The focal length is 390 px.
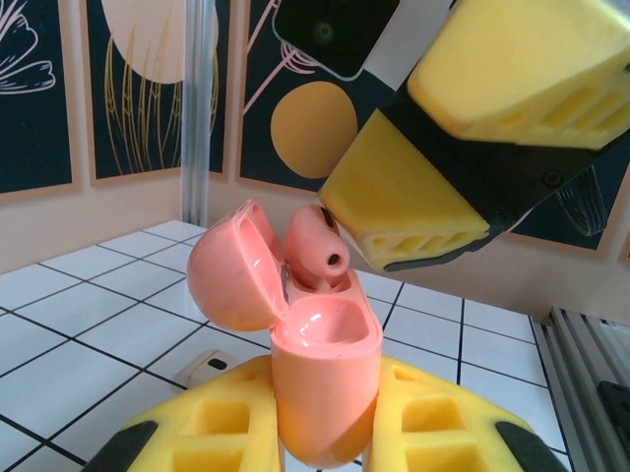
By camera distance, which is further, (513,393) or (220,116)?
(220,116)

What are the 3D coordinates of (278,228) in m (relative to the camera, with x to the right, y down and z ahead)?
(-0.074, -0.020, 0.820)

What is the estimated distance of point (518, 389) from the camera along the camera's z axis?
17.06 inches

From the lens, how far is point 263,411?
6.6 centimetres

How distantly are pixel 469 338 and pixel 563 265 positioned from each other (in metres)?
0.248

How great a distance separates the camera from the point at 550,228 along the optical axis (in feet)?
2.073

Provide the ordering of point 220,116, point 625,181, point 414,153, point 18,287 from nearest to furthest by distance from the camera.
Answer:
1. point 414,153
2. point 18,287
3. point 625,181
4. point 220,116

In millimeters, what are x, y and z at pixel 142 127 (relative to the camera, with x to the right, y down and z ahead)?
(-310, -201, 702)

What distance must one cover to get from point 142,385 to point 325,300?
35.3cm

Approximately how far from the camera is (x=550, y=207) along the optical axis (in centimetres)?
62.4

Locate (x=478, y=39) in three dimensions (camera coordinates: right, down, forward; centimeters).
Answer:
(3.0, -3.6, 7.1)

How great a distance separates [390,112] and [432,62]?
71 mm

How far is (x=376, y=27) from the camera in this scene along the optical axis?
0.499ft

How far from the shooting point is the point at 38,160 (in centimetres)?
54.4

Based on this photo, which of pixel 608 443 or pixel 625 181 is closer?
pixel 608 443

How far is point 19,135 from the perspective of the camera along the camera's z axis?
51.2 cm

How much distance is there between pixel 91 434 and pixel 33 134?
16.66 inches

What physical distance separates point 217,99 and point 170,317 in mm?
493

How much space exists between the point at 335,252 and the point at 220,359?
1.070ft

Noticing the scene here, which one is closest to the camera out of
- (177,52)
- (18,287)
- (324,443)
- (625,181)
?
(324,443)

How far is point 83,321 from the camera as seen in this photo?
1.486 ft

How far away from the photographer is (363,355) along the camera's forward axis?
0.065m

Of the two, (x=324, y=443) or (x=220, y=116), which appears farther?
(x=220, y=116)
